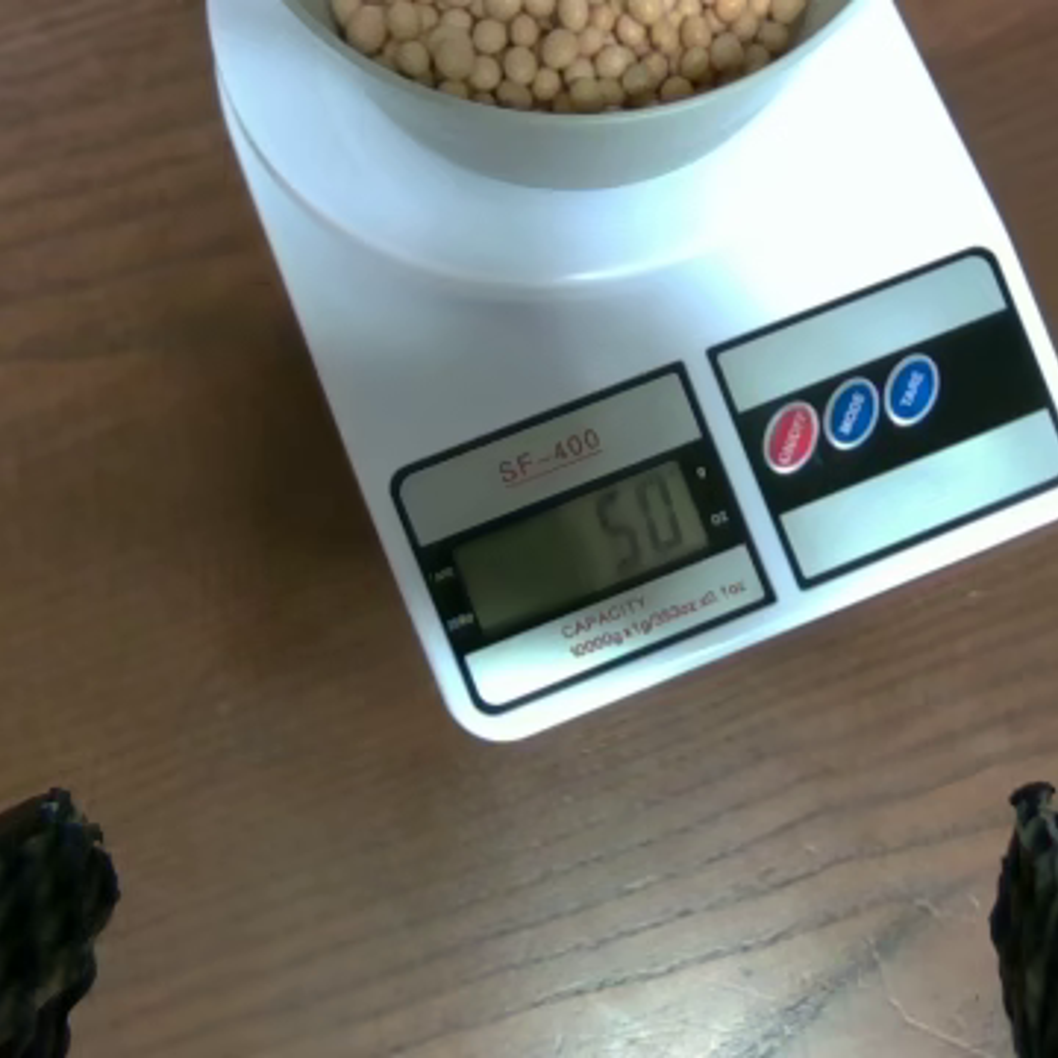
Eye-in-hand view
Tell me the x, y and z of the display as seen from the camera, in centimeters, with x right, y down, z forward.
=> 1.3, 0.0, 20.4
